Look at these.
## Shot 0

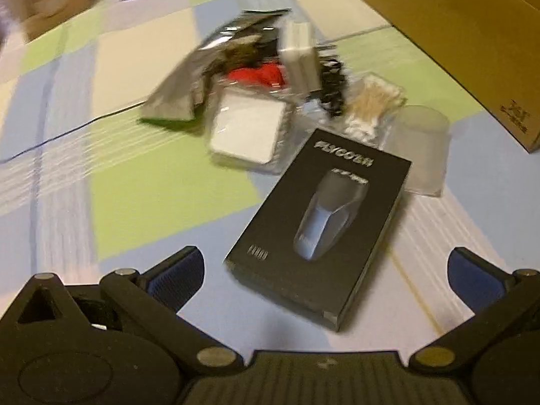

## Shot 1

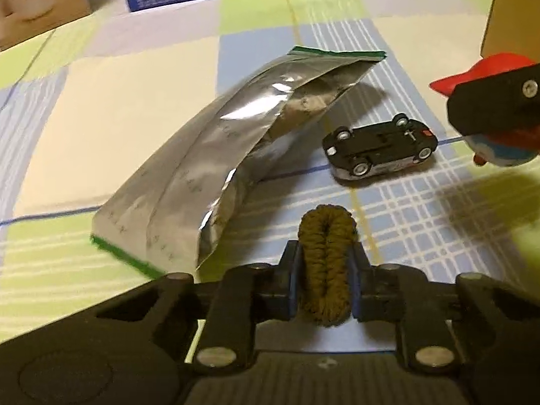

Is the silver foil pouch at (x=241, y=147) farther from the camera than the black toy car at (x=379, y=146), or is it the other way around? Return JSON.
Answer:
{"estimate": "black toy car"}
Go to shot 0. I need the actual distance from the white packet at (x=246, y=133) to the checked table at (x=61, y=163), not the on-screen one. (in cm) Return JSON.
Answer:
{"estimate_cm": 21.2}
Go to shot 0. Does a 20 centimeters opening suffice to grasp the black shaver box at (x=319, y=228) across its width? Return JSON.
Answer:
{"estimate": true}
